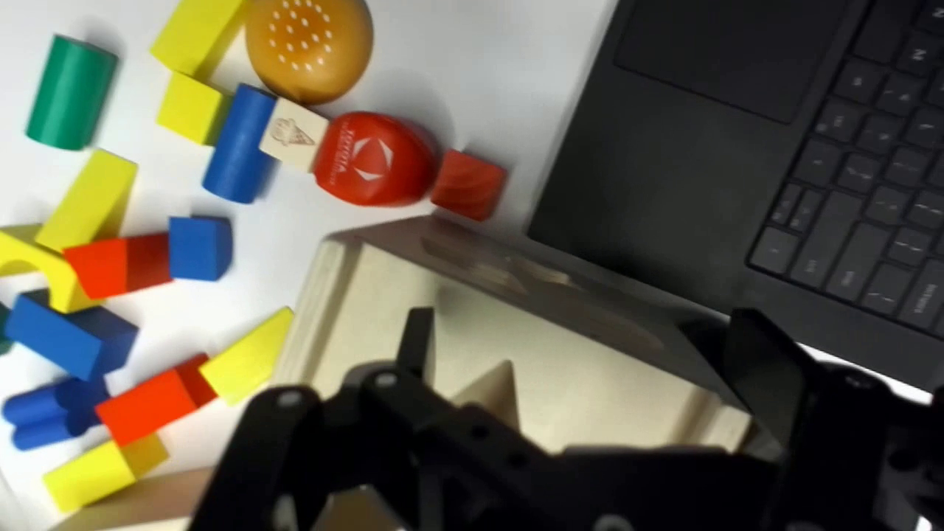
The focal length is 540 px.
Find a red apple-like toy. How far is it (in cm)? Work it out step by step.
Position in the image: (376, 159)
Endpoints: (321, 142), (433, 183)
Size in pixels = √((433 - 321)² + (183 - 142)²) = 119 px
Actual size ≈ 5.7 cm
Distance from the camera = focal length · actual size / size in pixels = 540 · 5.7 / 119 = 25.9 cm
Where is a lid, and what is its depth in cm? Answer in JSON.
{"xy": [591, 390], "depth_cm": 16.4}
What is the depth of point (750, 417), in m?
0.149
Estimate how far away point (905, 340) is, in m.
0.258
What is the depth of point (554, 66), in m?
0.280
